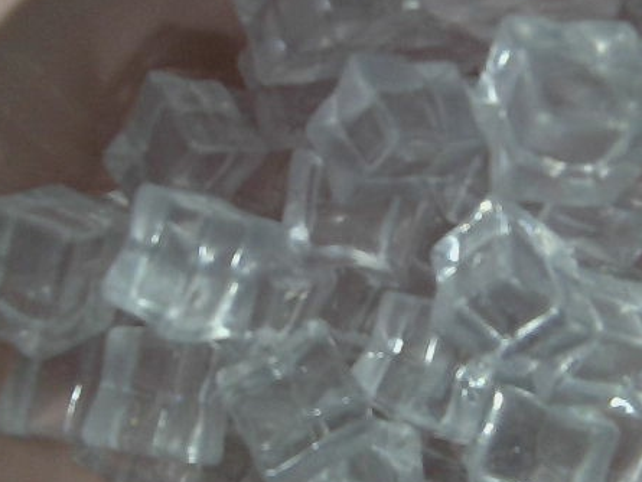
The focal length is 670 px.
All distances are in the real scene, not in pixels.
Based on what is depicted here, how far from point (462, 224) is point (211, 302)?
0.165ft

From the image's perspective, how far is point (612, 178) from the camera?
11.1cm

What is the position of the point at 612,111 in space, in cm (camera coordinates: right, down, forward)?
(4.6, -2.0, 10.6)

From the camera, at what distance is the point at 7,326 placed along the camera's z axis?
117mm

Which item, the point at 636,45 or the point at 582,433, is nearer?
the point at 636,45

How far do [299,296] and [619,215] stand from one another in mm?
62

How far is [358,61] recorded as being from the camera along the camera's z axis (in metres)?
0.110

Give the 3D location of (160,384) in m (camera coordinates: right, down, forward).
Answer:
(-0.032, 0.028, 0.131)

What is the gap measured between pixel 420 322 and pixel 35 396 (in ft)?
0.249

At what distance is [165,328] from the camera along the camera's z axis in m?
0.125

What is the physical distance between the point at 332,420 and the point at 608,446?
0.054 m

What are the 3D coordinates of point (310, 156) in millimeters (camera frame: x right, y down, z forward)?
(-2, -16, 128)

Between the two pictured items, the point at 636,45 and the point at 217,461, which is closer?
the point at 636,45

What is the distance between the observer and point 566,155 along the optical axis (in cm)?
11.0

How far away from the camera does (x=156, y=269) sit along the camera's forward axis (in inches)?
4.85

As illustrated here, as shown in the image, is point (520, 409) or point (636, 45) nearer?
point (636, 45)

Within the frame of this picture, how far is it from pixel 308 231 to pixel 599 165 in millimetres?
54

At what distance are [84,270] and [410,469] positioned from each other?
7.6cm

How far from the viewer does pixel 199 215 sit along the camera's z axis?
12.4 centimetres

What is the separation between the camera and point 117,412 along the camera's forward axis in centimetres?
13.0

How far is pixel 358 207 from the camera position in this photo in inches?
5.11
